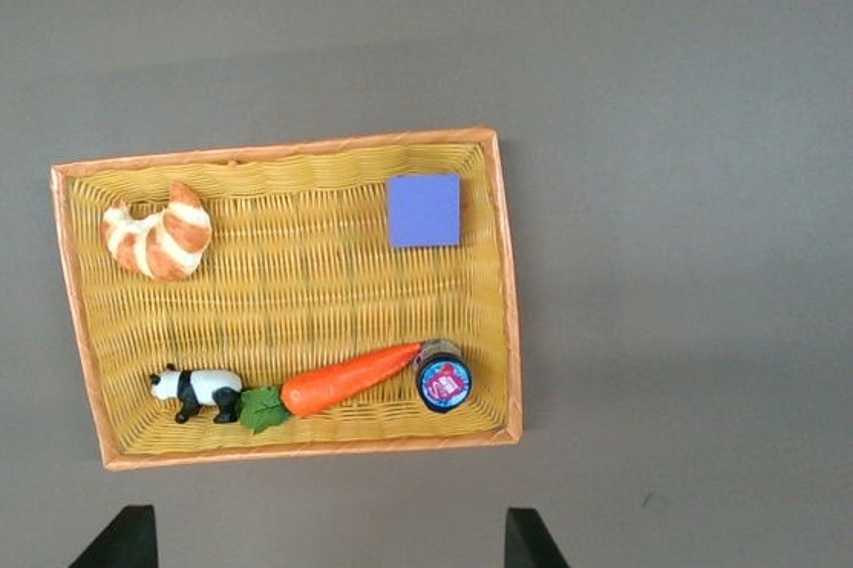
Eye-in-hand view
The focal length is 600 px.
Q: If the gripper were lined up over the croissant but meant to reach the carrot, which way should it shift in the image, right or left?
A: right
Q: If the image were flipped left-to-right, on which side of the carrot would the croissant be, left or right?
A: right
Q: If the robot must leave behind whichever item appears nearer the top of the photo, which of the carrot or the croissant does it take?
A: the carrot
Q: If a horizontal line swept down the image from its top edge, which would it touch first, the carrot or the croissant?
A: the croissant
